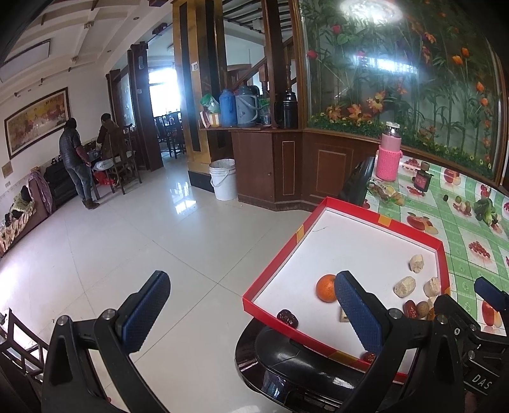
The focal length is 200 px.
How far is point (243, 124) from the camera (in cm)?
149.3
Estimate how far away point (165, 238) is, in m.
1.54
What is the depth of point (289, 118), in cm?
136.9
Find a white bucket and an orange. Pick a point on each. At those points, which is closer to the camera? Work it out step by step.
White bucket: pixel (223, 179), depth ≈ 190.0 cm
Orange: pixel (326, 293), depth ≈ 19.4 cm
Compare the depths: 19.4 < 190.0
Closer to the camera: orange
